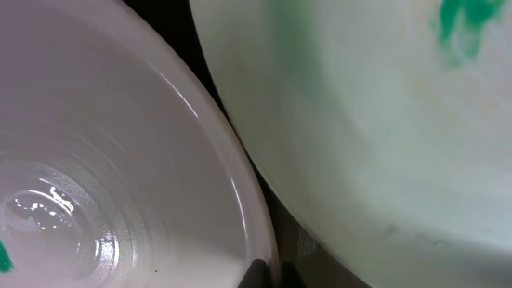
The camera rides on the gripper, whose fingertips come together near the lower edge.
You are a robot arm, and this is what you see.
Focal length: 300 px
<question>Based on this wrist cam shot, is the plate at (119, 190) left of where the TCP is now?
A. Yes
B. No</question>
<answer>A</answer>
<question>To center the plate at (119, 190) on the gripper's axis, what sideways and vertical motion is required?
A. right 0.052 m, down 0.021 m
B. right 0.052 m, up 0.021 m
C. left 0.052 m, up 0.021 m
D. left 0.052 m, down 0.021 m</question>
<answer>C</answer>
